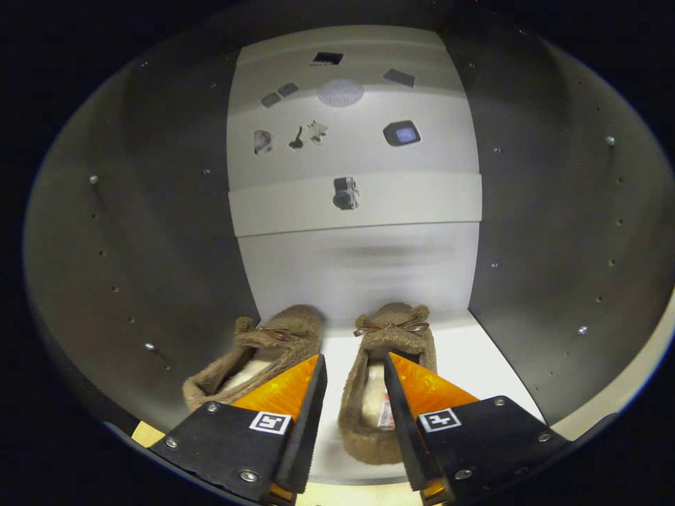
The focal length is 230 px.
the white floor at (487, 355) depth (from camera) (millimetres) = 208
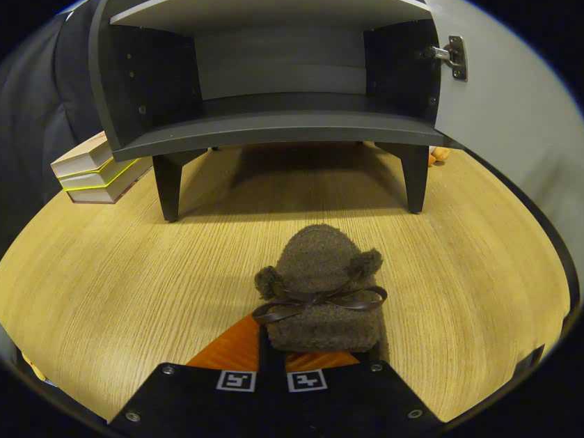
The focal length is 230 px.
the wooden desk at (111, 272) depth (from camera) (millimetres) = 201
